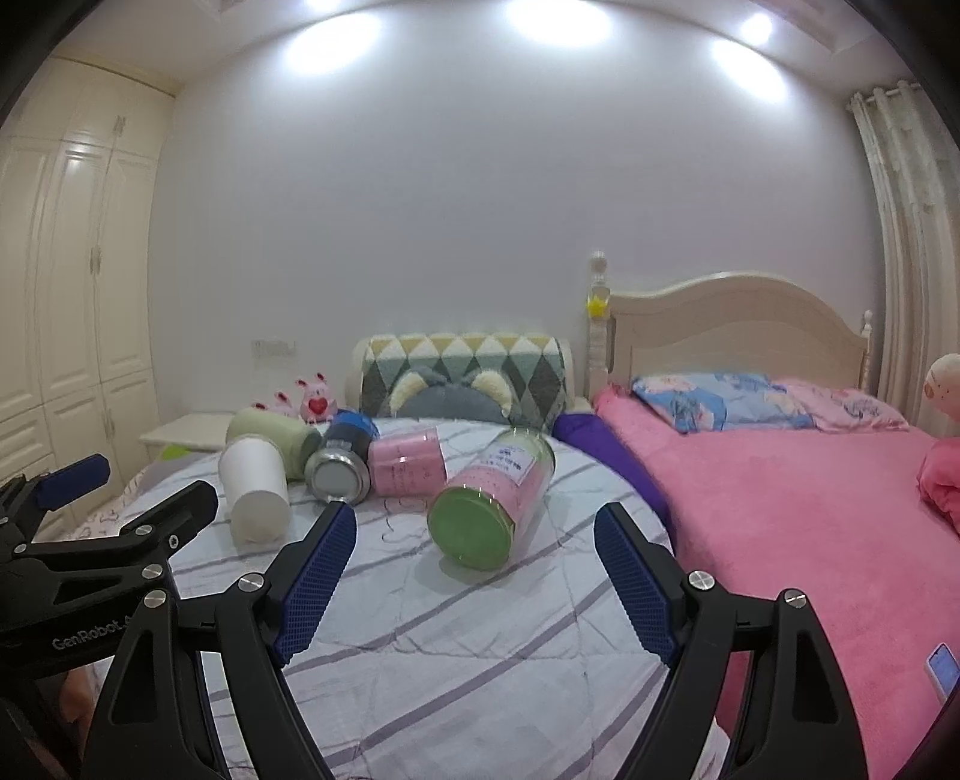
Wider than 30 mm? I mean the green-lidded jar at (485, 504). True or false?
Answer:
true
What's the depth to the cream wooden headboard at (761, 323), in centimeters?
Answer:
about 115.6 cm
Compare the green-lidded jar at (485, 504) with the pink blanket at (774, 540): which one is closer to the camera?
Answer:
the green-lidded jar
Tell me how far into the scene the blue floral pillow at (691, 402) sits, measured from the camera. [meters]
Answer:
about 0.964 m
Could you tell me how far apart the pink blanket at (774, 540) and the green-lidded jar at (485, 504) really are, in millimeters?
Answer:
about 534 mm
